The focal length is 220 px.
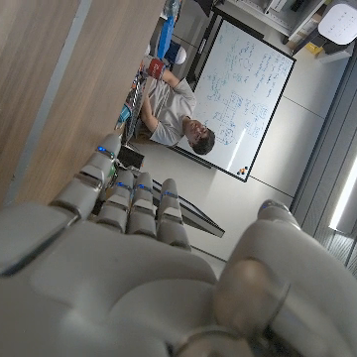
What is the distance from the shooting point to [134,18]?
0.377 meters

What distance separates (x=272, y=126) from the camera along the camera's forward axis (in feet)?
7.059

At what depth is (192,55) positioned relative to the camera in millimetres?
2065

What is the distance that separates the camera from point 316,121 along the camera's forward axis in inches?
85.45

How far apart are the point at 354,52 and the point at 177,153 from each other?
203.6 cm

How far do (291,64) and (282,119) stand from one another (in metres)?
0.458

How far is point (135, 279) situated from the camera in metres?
0.062

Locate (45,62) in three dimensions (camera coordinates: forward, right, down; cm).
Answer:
(21.9, -12.6, -10.3)

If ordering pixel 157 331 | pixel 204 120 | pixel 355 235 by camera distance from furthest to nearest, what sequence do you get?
pixel 204 120, pixel 355 235, pixel 157 331

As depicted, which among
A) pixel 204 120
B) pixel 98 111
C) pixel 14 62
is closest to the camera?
pixel 14 62

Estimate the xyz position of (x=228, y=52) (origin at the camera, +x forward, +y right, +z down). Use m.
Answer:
(1.932, 0.444, -1.016)

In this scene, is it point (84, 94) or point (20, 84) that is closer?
point (20, 84)

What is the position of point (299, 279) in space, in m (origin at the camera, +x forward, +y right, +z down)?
(0.049, 0.028, 0.022)

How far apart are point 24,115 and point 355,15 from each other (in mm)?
2127

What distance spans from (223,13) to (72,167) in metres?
2.174

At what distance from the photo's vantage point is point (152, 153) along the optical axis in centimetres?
209.2

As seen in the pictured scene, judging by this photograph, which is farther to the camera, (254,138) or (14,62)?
(254,138)

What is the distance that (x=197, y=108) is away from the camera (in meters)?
1.926

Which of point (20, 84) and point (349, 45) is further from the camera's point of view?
point (349, 45)

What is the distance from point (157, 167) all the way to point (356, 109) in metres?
1.833

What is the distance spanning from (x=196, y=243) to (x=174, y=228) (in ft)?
6.860

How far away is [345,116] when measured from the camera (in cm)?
195.2

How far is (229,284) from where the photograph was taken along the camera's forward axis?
52 millimetres
